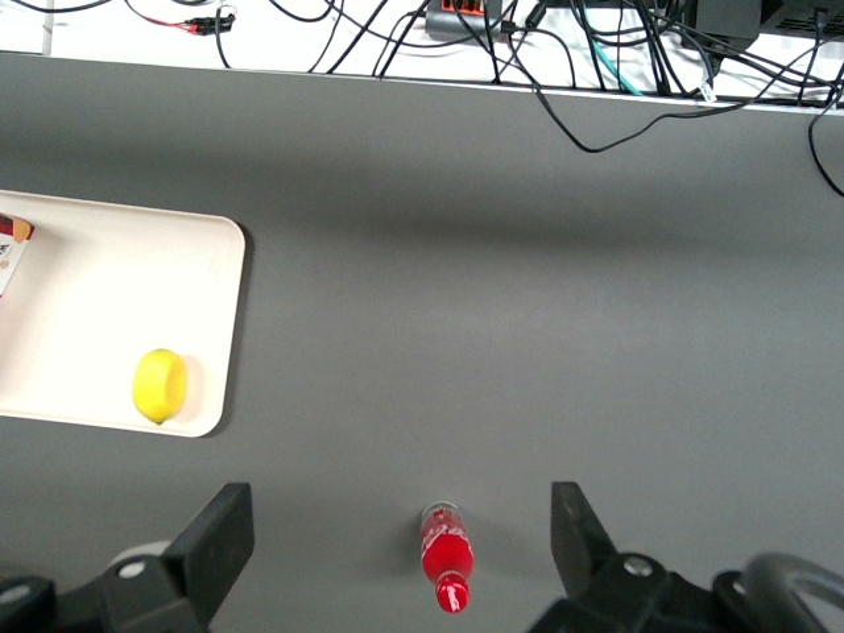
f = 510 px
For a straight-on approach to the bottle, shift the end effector 2.6 cm to the right and 20.9 cm down.
